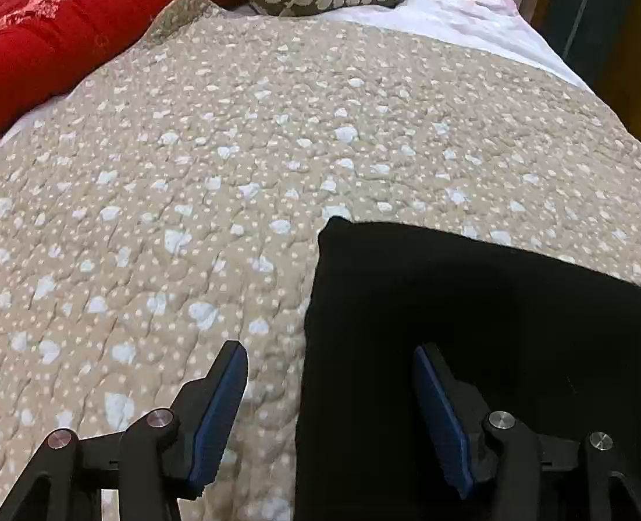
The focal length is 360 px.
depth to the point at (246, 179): 0.233 m
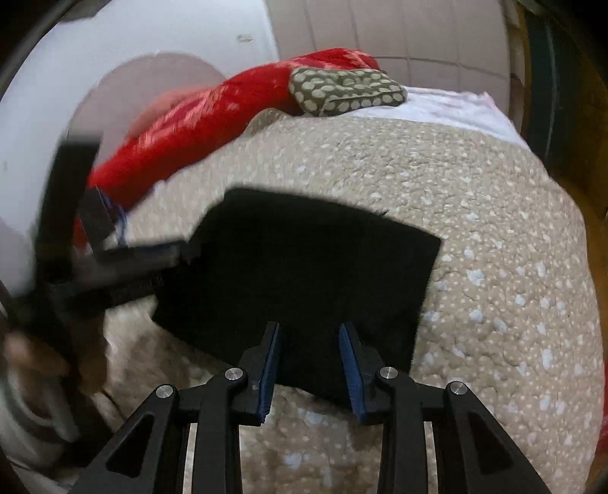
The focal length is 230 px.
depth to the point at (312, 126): 0.509 m
